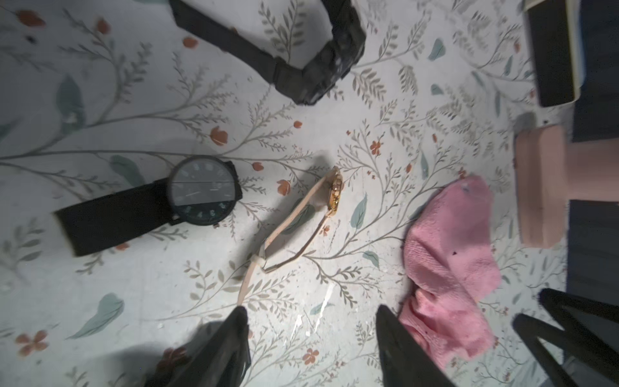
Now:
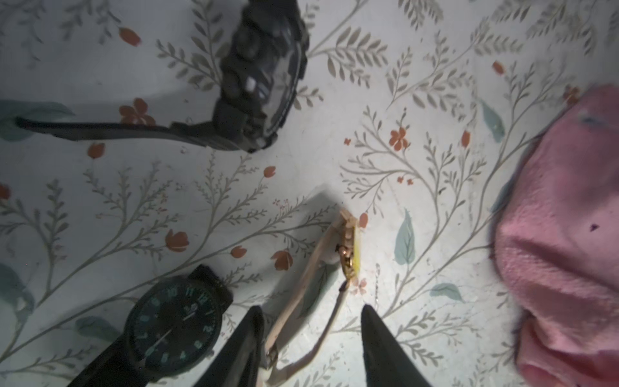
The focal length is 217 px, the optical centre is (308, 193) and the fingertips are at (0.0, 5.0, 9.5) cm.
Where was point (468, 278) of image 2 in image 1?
[386, 255]
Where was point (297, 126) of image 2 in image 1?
[323, 107]
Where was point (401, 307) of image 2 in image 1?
[344, 256]
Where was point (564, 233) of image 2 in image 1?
[441, 244]
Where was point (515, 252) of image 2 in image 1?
[415, 244]
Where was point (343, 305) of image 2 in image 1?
[314, 238]
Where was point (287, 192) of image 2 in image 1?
[303, 144]
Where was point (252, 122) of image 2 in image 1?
[324, 82]
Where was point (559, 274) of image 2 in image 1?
[433, 261]
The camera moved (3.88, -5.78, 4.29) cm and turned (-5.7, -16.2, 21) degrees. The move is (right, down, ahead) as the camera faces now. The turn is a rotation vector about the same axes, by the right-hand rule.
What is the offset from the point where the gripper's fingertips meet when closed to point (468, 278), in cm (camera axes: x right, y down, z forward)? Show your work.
Match in image 1: (386, 255)
Lens distortion: small
Corrected for the turn = (386, 255) rotated by (5.7, 16.2, -21) degrees = (479, 192)
Parallax in y = 192 - 278 = -86 px
Pixels from centre = 192 - 193 = -1 px
Depth = (focal length * move down - pixels from centre * move ahead) / parallax = (217 * (-5.78) - (-1) * 4.29) / (-86) = (-1254.26 - (-4.29)) / (-86) = -1249.97 / (-86) = 14.5 cm
Right of the camera ~ 10.7 cm
Down from the camera ~ 5.3 cm
From the fingertips = (right, down, depth) - fingertips = (10.7, 5.3, 14.5) - (0.0, 5.0, 9.5) = (10.7, 0.3, 5.0) cm
If I closed now, would that point be between the fingertips? no
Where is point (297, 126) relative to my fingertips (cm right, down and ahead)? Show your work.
Match in image 1: (323, 107)
Lens distortion: small
Corrected for the turn = (323, 107) rotated by (5.7, 16.2, -21) degrees = (348, 66)
Parallax in y = 66 - 126 = -60 px
Pixels from centre = 66 - 193 = -127 px
Depth = (focal length * move down - pixels from centre * move ahead) / parallax = (217 * (-5.78) - (-127) * 4.29) / (-60) = (-1254.26 - (-544.83)) / (-60) = -709.43 / (-60) = 11.8 cm
Right of the camera ~ -0.6 cm
Down from the camera ~ -3.4 cm
From the fingertips = (right, down, depth) - fingertips = (-0.6, -3.4, 11.8) - (0.0, 5.0, 9.5) = (-0.6, -8.4, 2.3) cm
If I closed now, would that point be between the fingertips? no
